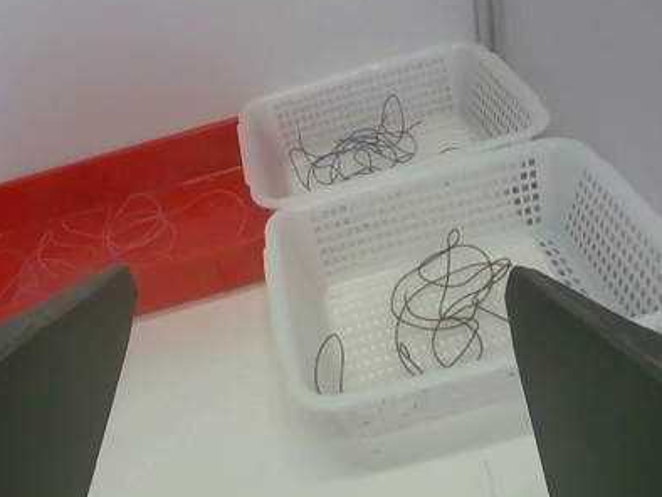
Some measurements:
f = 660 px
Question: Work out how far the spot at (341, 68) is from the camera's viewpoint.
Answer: I'd say 918 mm.

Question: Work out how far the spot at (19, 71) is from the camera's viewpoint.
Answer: I'd say 852 mm.

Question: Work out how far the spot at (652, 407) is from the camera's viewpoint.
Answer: I'd say 82 mm.

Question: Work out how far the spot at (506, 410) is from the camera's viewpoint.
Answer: I'd say 602 mm.

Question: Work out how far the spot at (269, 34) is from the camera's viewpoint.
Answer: I'd say 871 mm.

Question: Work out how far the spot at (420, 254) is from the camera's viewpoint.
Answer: I'd say 744 mm.

